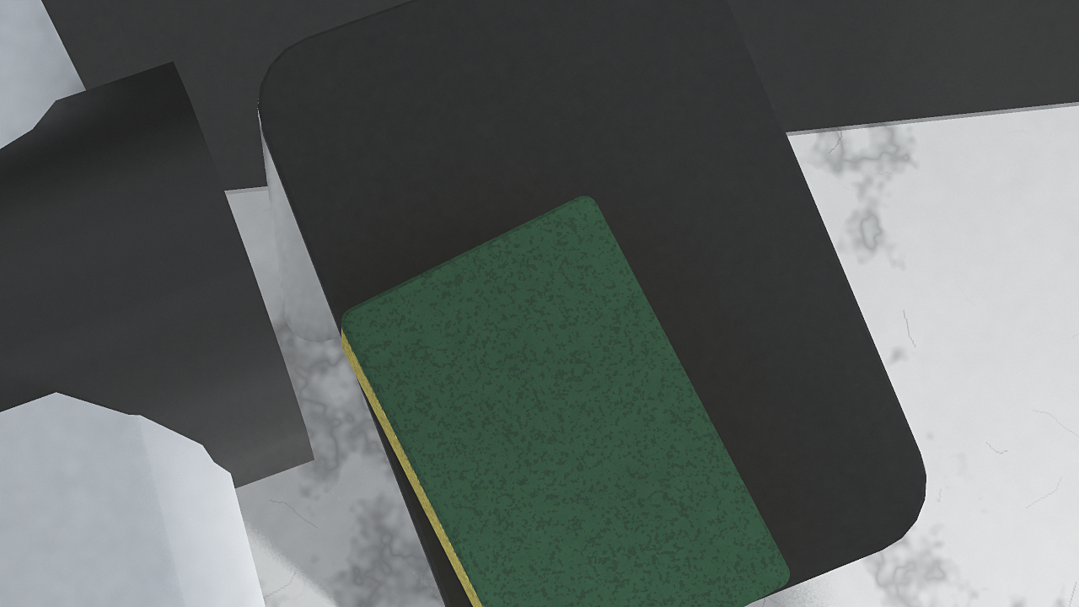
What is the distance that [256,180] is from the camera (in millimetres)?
1638

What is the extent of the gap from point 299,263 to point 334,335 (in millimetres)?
136

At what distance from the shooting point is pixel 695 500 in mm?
527

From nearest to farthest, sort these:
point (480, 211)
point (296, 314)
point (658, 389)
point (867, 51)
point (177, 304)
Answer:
point (177, 304), point (658, 389), point (480, 211), point (296, 314), point (867, 51)

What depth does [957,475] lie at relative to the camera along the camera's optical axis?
0.850 m

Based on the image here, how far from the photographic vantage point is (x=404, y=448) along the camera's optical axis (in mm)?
524

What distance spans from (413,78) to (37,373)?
0.180 meters

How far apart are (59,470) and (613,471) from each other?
0.500 feet

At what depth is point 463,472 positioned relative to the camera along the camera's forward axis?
1.717 feet

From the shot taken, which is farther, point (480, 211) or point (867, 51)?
point (867, 51)

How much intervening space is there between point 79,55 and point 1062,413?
966mm

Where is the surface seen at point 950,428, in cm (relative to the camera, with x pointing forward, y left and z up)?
(85.3, -15.1, -4.6)

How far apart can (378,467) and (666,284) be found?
0.285 metres

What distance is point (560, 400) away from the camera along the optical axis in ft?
1.733

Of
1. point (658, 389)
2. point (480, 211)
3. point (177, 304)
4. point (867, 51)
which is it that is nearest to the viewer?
point (177, 304)

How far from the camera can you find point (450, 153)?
1.871 feet

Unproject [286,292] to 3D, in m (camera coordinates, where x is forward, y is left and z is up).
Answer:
(0.769, 0.084, 0.004)

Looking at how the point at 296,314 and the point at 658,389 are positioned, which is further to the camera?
the point at 296,314

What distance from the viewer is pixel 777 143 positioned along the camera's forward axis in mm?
578

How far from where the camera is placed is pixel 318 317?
789 millimetres

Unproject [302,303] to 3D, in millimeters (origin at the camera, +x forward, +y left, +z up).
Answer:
(768, 78, 0)

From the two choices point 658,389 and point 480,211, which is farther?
point 480,211

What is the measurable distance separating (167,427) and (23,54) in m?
0.079
